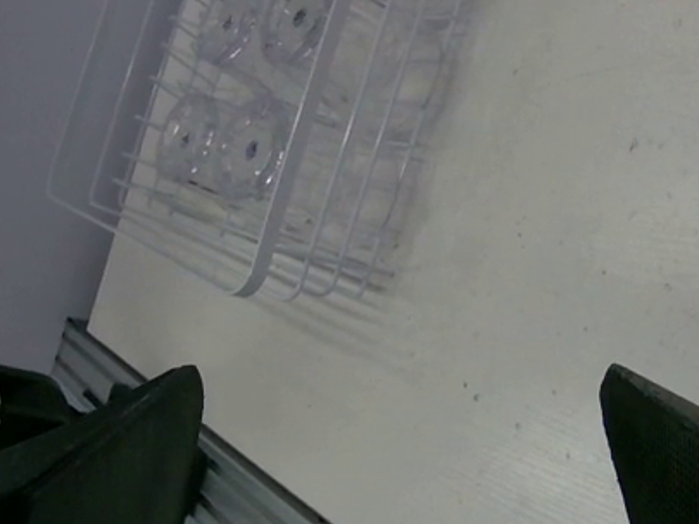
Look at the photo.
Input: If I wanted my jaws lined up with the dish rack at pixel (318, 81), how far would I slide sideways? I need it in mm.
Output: 45 mm to the left
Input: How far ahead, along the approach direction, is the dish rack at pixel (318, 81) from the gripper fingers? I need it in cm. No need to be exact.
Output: 23 cm
